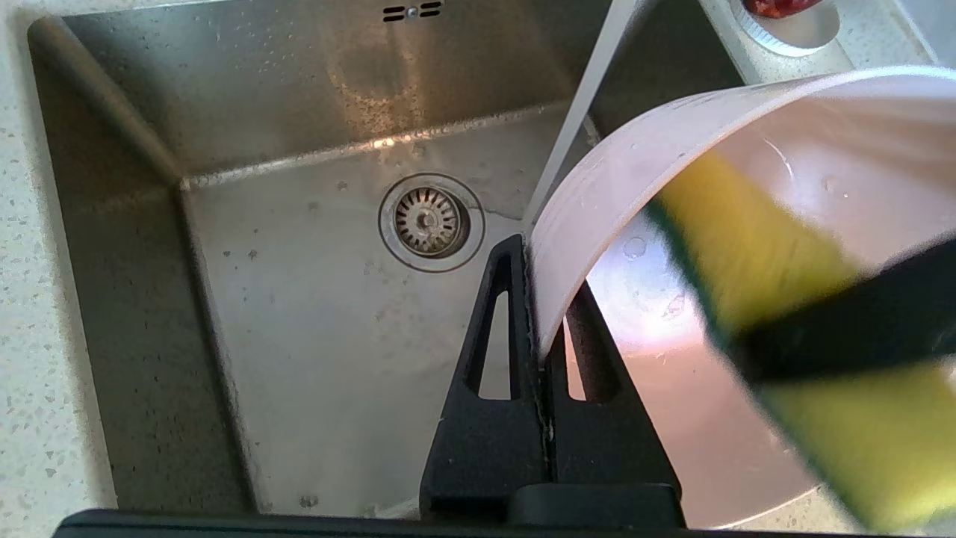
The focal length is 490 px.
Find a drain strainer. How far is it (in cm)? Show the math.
Position in the image: (429, 214)
Edge pixels: (379, 222), (484, 222)
Size in the image = 484 - 379 = 105 px
Real size ≈ 11.5 cm
Distance = focal length × real size / size in the image = 490 × 11.5 / 105 = 53.7 cm
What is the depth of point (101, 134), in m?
0.35
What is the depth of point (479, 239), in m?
0.54
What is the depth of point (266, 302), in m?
0.47
